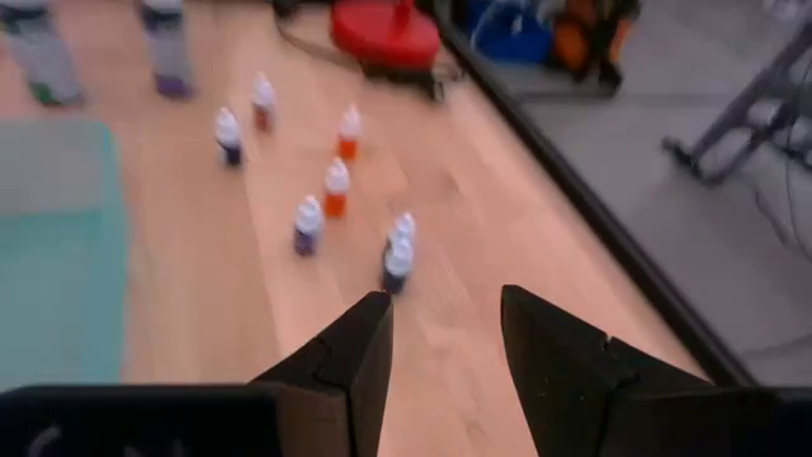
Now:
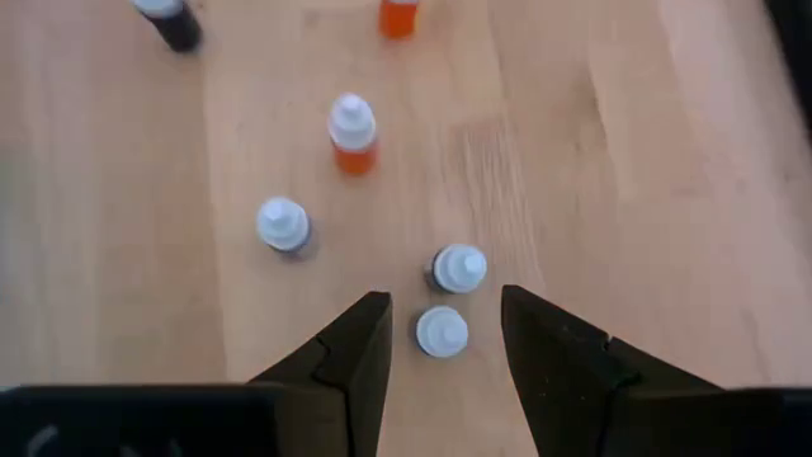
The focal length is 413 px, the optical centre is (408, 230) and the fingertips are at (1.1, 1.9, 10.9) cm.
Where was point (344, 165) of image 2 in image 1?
[330, 210]
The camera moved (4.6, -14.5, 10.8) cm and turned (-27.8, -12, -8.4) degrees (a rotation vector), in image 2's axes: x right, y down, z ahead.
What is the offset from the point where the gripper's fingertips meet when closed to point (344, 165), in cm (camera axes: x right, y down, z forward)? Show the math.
In image 1: (330, 210)
Lens distortion: small
Without the rotation = (330, 210) rotated by (27.8, 12, 8.4) degrees = (434, -18)
Shift in y = -18 - 165 = -183 px
Pixels from centre = -18 - 230 = -248 px
Depth = (focal length × move down - pixels from centre × move ahead) / shift = (413 × (-14.5) - (-248) × 10.8) / (-183) = (-5988.5 - (-2678.4)) / (-183) = -3310.1 / (-183) = 18.1 cm
Right of the camera = (x - centre x) × depth / focal length = (344 - 408) × 18.1 / 413 = -2.8 cm
Down from the camera = (y - centre y) × depth / focal length = (165 - 230) × 18.1 / 413 = -2.8 cm
From the fingertips = (right, down, depth) - fingertips = (-2.8, -2.8, 18.1) - (1.1, 1.9, 10.9) = (-3.9, -4.7, 7.2) cm
Between the fingers? no
